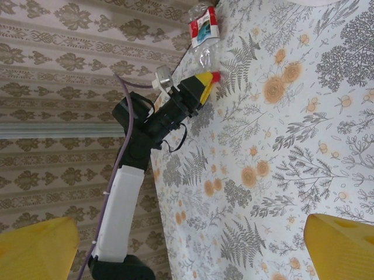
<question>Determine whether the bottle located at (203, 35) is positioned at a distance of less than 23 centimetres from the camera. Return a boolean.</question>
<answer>false</answer>
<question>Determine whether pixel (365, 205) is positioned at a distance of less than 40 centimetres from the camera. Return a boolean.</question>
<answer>true</answer>
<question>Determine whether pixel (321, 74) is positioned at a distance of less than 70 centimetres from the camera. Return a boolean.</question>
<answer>true</answer>
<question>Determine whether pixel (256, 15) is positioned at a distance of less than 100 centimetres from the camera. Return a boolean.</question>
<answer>true</answer>
